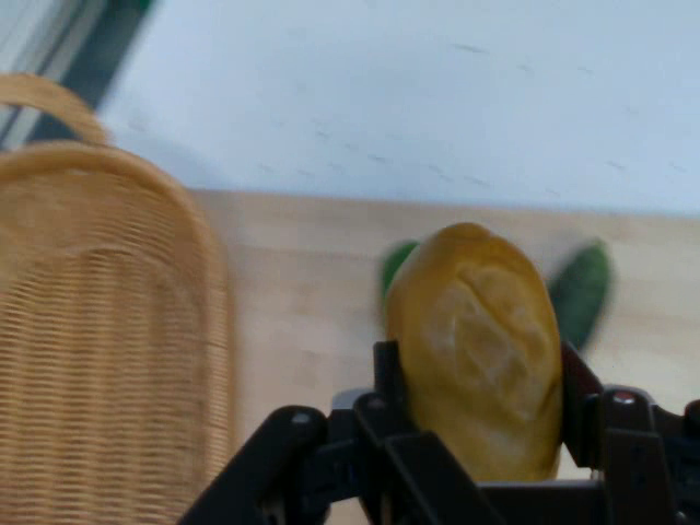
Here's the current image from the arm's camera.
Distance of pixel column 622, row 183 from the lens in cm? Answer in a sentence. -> Pixel column 622, row 183 lies at roughly 46.6 centimetres from the camera.
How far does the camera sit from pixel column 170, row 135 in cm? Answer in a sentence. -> Pixel column 170, row 135 is at a depth of 55.7 centimetres.
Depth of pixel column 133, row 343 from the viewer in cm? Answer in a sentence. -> In this image, the depth of pixel column 133, row 343 is roughly 45.9 centimetres.
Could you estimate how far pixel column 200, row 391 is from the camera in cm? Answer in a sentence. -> As far as I can tell, pixel column 200, row 391 is 43.4 centimetres from the camera.
